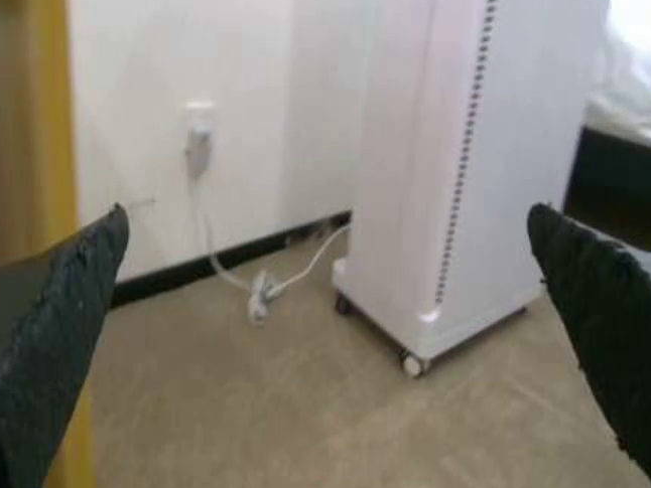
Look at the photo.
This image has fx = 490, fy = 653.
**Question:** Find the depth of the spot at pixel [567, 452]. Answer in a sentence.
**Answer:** The spot at pixel [567, 452] is at a depth of 110.0 cm.

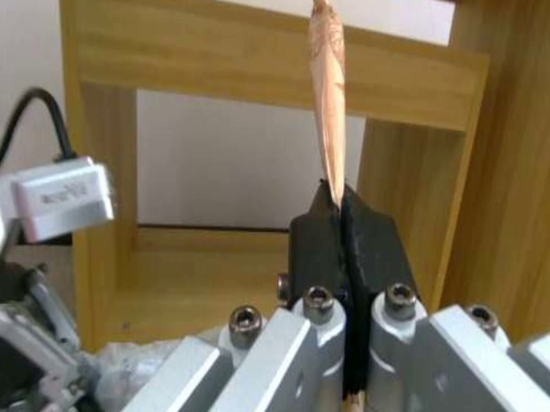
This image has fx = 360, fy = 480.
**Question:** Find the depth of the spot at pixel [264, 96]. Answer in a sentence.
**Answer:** The spot at pixel [264, 96] is at a depth of 47.4 cm.

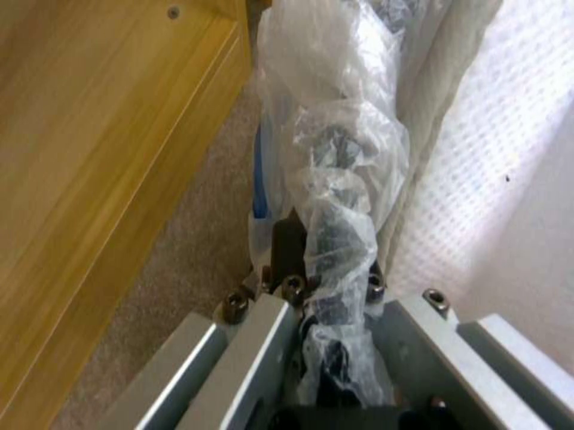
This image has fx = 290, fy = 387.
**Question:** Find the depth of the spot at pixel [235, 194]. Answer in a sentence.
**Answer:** The spot at pixel [235, 194] is at a depth of 39.8 cm.

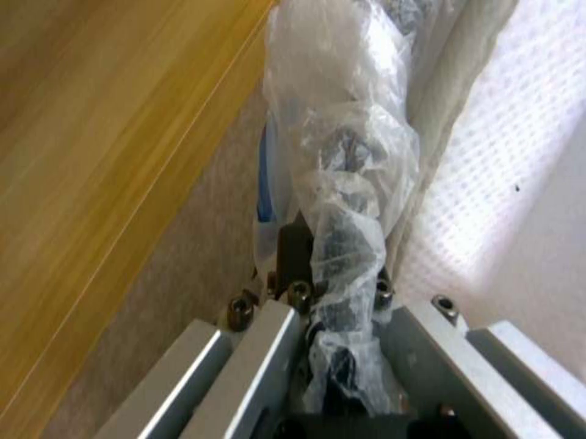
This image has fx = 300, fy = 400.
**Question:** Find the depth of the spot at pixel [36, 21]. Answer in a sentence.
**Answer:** The spot at pixel [36, 21] is at a depth of 37.6 cm.

